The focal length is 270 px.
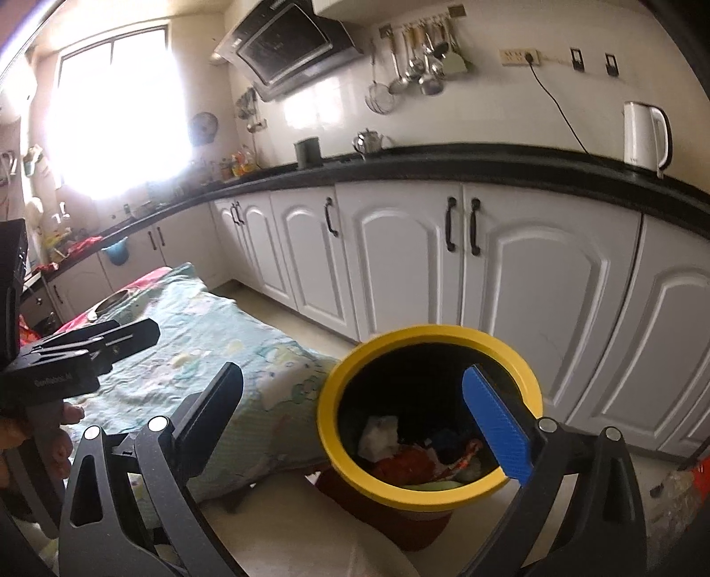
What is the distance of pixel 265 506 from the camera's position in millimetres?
236

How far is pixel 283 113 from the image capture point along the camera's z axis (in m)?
1.533

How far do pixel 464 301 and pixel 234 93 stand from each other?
252.5cm

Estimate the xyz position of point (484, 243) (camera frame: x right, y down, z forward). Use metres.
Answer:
(0.286, -0.105, 0.535)

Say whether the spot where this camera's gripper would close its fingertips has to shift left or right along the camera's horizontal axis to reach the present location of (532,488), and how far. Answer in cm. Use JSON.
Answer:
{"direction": "right", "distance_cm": 4.2}

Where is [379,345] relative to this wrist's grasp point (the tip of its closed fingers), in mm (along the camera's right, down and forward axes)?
(38, 43, 266)

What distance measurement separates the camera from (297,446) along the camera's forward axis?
0.311 meters

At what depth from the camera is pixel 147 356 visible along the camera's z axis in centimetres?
34.7

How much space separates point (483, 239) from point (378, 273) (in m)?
0.351

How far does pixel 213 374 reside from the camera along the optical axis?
30.7 centimetres

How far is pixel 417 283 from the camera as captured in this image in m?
0.726

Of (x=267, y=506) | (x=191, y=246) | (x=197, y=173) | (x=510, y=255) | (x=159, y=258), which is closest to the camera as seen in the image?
(x=267, y=506)

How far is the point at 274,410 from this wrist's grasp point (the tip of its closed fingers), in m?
0.200

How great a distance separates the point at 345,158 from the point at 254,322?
111.0cm

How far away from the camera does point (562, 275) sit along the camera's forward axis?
0.430 metres

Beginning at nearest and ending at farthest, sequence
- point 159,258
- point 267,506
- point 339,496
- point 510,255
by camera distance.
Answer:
point 267,506
point 339,496
point 510,255
point 159,258

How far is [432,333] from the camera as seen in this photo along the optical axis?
39.7 centimetres

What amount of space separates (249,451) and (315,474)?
0.547ft

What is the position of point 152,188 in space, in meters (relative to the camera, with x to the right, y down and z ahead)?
(-1.590, -0.816, 1.618)

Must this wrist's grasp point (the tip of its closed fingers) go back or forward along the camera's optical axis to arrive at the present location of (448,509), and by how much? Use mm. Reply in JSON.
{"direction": "forward", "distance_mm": 48}

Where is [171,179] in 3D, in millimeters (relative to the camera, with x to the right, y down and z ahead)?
(-1467, -907, 1700)

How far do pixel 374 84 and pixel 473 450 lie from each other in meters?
1.396

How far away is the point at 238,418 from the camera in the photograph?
0.251 metres

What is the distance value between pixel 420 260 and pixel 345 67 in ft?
3.863

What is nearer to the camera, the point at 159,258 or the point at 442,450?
the point at 442,450

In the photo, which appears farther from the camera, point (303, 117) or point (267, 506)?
point (303, 117)

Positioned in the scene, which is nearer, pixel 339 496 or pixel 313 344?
pixel 339 496
